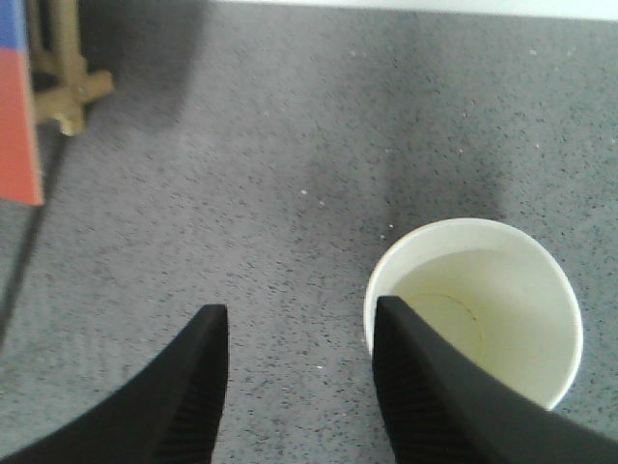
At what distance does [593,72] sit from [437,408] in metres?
0.384

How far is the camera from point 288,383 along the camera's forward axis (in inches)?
12.84

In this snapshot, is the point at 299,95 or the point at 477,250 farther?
the point at 299,95

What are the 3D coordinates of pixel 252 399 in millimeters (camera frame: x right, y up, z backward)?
(-30, -129, -327)

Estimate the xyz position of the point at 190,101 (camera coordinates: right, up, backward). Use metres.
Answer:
(-0.093, 0.098, -0.421)

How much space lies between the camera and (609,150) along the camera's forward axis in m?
0.345

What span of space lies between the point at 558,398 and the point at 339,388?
157 millimetres

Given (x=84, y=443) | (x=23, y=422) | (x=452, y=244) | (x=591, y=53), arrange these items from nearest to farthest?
(x=84, y=443) → (x=452, y=244) → (x=23, y=422) → (x=591, y=53)

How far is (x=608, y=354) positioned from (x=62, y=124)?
1.485 ft

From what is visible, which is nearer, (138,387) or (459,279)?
(138,387)

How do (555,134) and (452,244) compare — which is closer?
(452,244)

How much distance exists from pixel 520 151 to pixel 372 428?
22.5 cm

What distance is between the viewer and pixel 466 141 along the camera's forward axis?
0.365m

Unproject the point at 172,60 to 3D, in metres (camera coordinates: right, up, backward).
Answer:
(-0.114, 0.140, -0.441)

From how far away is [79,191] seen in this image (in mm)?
407

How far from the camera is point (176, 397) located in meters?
0.075

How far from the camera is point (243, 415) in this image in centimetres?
32.4

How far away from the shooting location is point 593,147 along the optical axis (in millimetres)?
347

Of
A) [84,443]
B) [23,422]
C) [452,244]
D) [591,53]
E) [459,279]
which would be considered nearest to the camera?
[84,443]

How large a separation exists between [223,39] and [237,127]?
0.096m

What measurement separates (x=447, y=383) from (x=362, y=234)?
27.6cm

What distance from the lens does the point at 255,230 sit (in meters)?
0.368

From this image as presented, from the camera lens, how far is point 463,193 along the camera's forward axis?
350mm
